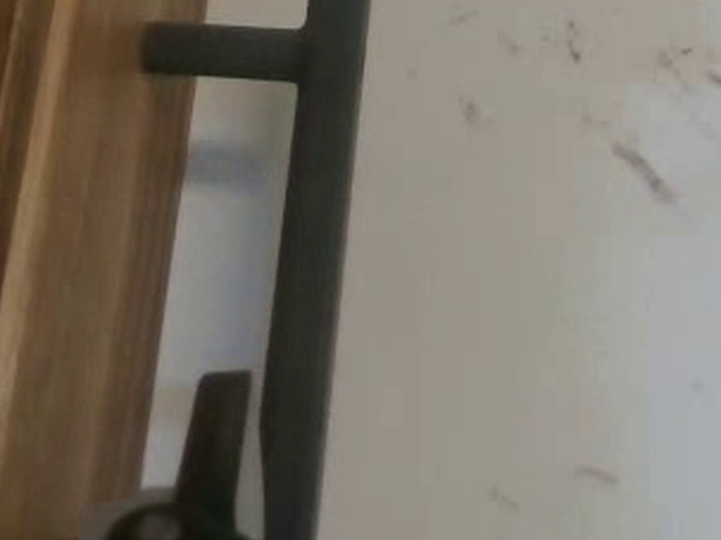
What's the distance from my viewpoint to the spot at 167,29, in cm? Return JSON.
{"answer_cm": 35.8}
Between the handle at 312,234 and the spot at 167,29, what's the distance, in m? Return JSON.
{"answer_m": 0.068}
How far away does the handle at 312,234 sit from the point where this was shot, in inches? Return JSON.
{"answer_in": 13.2}
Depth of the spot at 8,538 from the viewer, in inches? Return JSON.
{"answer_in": 11.3}
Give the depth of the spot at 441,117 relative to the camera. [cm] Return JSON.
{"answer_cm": 41.8}
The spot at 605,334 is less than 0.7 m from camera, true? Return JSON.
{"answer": true}
